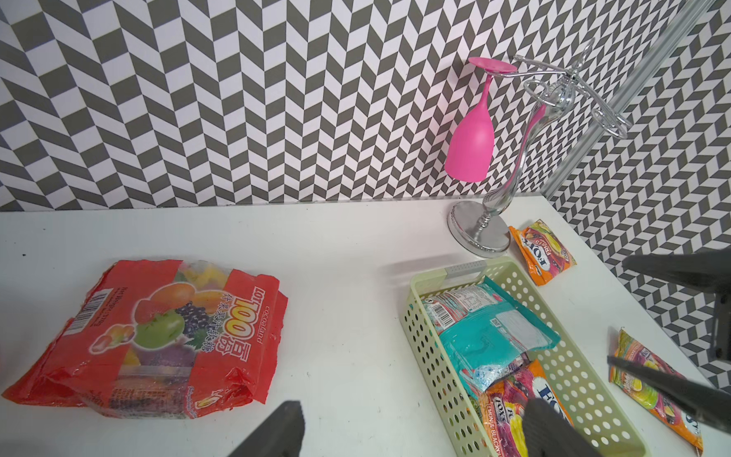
Input: I'd like the distance from the camera to the point at <660, 164>.
Output: It's 60.8cm away.
Input: I need to know which of the point at <215, 359> and the point at <163, 215> is farther from the camera.
Output: The point at <163, 215> is more distant.
Input: How far is the point at <708, 191> from the point at <660, 164>?
Output: It's about 10.8cm.
Input: which of the point at <708, 191> and the point at <444, 282> does the camera see from farther away
Output: The point at <708, 191>, by depth.
Input: How far do you reckon the point at <444, 282> is from the point at <119, 136>?
Output: I'd say 45.9cm.
Input: How far is the point at <215, 359> located from the point at <336, 318>?
Output: Somewhere around 15.9cm.
